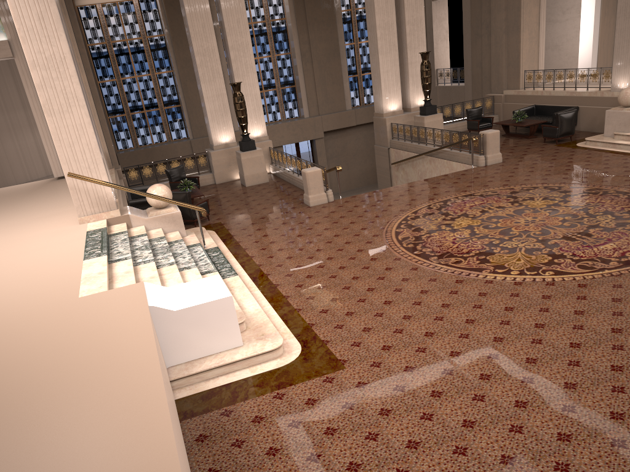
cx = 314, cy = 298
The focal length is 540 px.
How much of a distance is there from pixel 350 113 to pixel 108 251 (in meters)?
18.0

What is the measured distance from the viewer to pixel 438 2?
22.2 meters

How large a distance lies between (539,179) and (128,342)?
10.1 m

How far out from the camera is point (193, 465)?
4.89m

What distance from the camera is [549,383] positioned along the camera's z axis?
5.25 metres

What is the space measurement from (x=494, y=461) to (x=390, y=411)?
111 cm

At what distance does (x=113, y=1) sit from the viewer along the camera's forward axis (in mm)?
20546

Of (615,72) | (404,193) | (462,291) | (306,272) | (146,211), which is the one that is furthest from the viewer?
(615,72)

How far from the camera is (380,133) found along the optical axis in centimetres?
1851

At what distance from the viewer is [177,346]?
6.25 m

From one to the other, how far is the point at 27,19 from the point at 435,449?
9007 millimetres

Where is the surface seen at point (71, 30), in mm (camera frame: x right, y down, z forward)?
(-6173, -6782, 13717)

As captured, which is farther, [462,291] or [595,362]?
[462,291]

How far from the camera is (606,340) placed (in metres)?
5.80

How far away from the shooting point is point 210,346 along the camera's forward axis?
6395 mm

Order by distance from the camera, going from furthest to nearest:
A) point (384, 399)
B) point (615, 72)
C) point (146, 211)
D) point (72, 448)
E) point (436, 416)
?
point (615, 72), point (146, 211), point (384, 399), point (436, 416), point (72, 448)

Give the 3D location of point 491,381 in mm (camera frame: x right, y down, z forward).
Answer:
(1769, 833, 5420)

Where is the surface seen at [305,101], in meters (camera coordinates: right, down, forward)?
(-0.42, -8.65, 23.77)

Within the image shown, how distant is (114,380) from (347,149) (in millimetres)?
22493

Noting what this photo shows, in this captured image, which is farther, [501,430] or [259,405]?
[259,405]

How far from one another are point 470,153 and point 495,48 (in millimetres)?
7319

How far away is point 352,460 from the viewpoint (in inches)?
184
